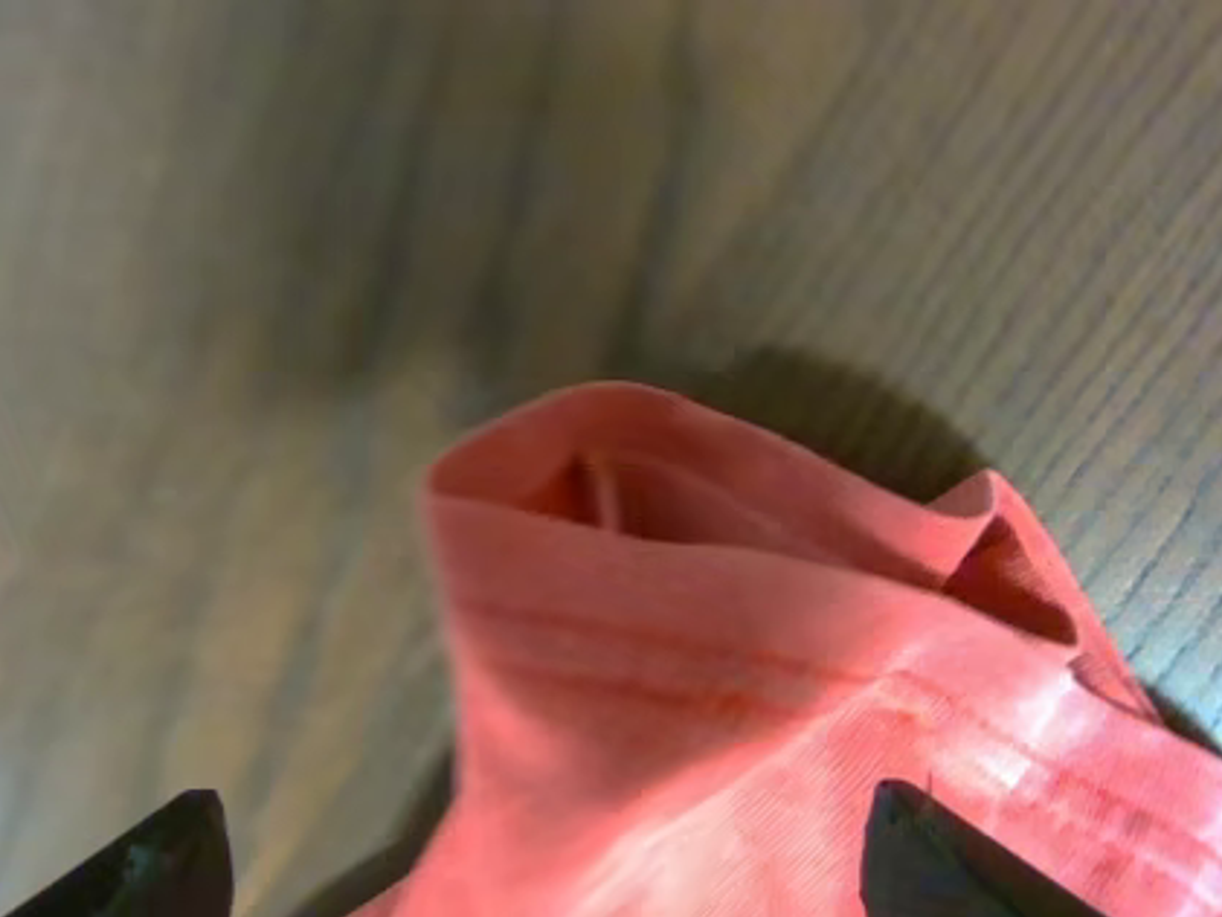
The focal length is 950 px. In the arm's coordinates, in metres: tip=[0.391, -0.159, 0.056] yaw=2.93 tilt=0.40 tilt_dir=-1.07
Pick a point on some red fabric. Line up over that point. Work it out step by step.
Red fabric: at (753, 636)
Where the gripper would land: (638, 689)
Offset right in the image ≈ 0.017 m
Offset up in the image ≈ 0.010 m
Image right, in the arm's axes = (cos(yaw), sin(yaw)) = (cos(2.93), sin(2.93)) = (-0.978, 0.210)
Image up, in the arm's axes = (-sin(yaw), cos(yaw)) = (-0.210, -0.978)
Move = offset right · image right + offset up · image up = 0.017 · (-0.978, 0.210) + 0.010 · (-0.210, -0.978) = (-0.019, -0.006) m
New position = tip + move = (0.391, -0.159) + (-0.019, -0.006) = (0.372, -0.165) m
Distance to move = √((-0.019)² + (-0.006)²) = 0.01992 m
Lined up already (within 0.02 m)? 0.01992 < 0.02, so yes
